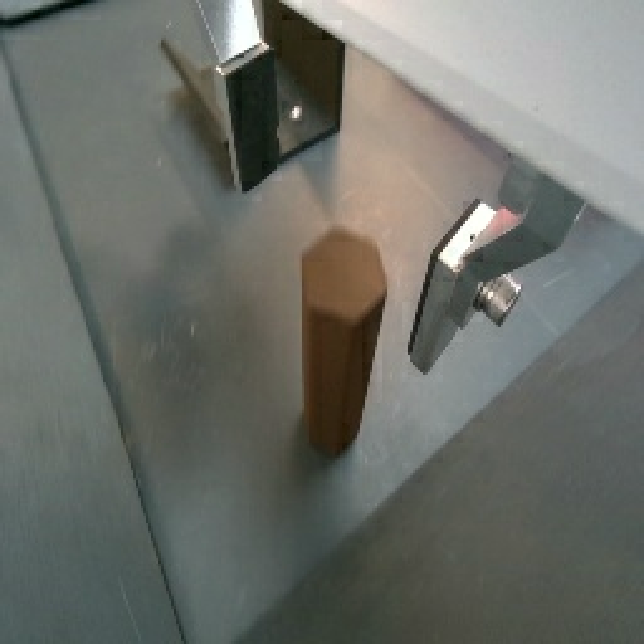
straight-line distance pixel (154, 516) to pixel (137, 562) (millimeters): 27
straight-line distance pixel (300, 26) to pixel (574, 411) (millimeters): 288
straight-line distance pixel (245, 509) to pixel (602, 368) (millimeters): 192
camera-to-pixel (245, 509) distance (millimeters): 204
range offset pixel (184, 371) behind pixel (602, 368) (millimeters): 38
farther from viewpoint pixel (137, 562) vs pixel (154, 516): pixel (154, 516)
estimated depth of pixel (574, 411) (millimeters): 184
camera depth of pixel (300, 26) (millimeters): 321
